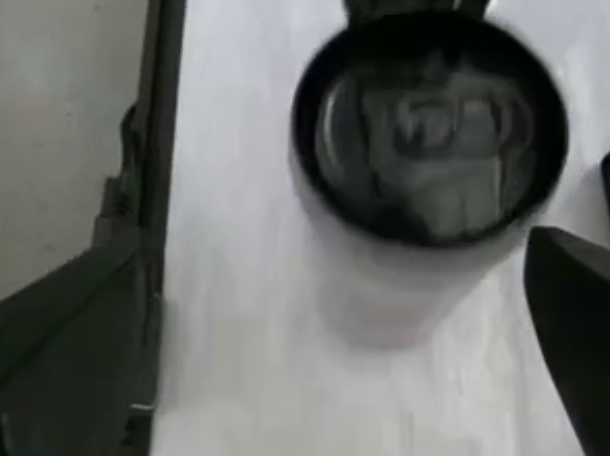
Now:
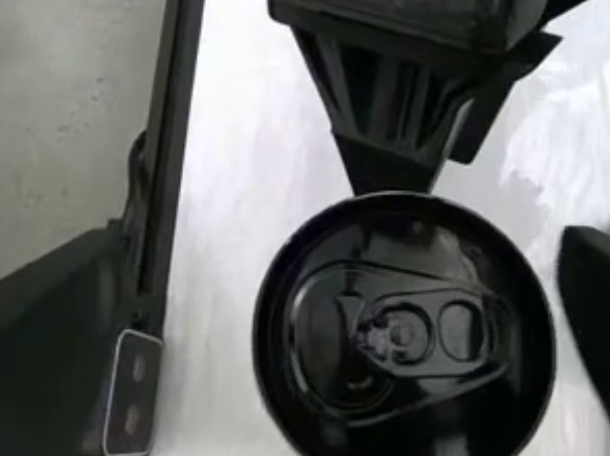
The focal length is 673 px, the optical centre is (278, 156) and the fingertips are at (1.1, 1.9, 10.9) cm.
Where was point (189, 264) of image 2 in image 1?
[186, 230]
